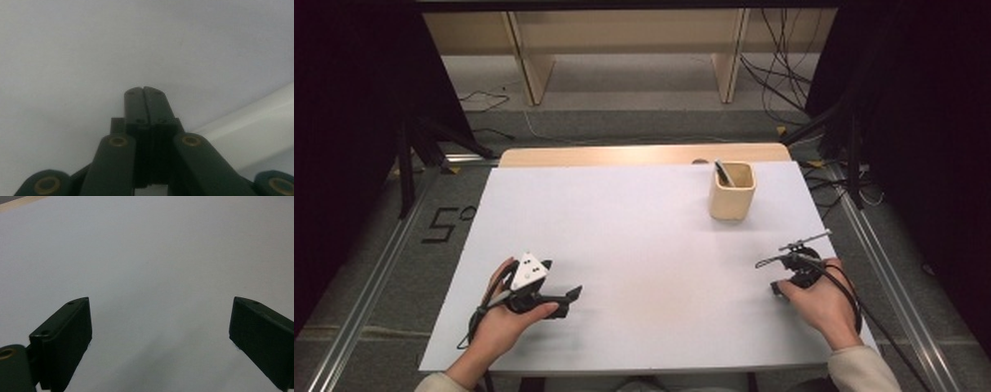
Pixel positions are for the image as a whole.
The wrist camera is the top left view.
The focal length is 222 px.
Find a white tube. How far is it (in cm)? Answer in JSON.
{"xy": [274, 116], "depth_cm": 11.0}
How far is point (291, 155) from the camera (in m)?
0.115
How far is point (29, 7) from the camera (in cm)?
13.0
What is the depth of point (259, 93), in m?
0.113
